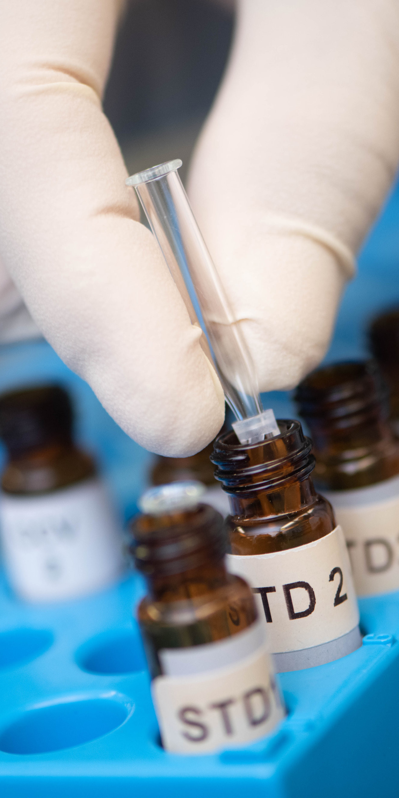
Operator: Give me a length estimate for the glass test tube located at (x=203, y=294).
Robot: 0.035 m
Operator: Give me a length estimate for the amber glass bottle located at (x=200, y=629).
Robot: 0.028 m
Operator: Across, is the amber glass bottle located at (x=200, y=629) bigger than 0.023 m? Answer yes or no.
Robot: no
